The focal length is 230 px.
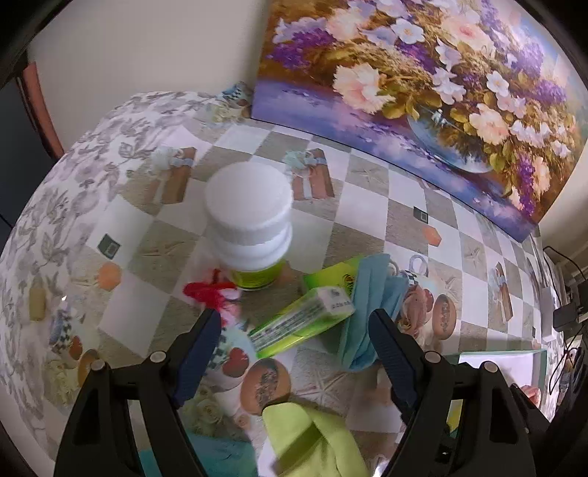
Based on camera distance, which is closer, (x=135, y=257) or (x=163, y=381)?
(x=163, y=381)

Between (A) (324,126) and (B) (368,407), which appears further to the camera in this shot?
(A) (324,126)

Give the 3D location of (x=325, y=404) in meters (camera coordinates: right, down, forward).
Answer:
(0.028, 0.131, 0.161)

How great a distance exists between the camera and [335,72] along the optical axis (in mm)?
232

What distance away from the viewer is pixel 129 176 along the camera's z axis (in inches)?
9.45

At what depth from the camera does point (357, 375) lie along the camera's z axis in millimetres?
175

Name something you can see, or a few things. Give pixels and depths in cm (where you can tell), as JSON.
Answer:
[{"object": "flower painting", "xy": [423, 73]}, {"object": "light blue face mask", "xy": [371, 297], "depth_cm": 15.8}, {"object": "lime green cloth", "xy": [312, 437], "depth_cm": 14.3}, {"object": "white-capped bottle", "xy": [250, 228], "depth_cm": 11.0}, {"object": "green tissue pack", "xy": [305, 323], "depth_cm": 12.8}]

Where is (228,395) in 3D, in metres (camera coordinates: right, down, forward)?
(-0.054, 0.119, 0.155)

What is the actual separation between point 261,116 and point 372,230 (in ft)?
0.803

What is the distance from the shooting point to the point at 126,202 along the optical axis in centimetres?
20.1

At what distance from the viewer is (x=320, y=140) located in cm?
31.0

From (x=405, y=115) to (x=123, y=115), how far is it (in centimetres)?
53.7

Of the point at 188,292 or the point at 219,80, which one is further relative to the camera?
the point at 219,80

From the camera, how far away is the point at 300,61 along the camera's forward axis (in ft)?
0.759

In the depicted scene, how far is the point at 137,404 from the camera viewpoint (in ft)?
0.433

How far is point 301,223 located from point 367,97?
0.207 meters

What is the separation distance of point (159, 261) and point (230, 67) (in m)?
0.382

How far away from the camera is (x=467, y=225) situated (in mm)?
277
